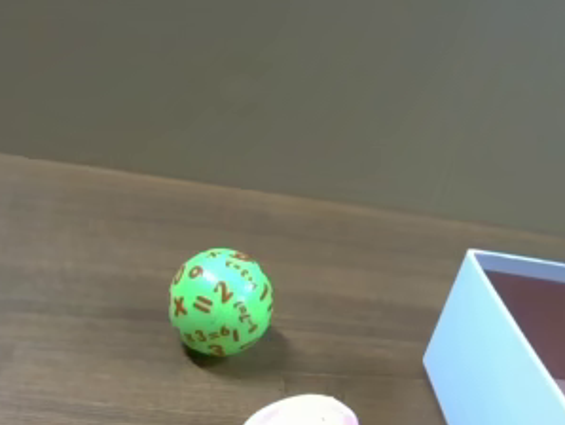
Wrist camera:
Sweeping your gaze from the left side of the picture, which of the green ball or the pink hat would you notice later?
The pink hat

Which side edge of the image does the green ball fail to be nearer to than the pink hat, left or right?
Right

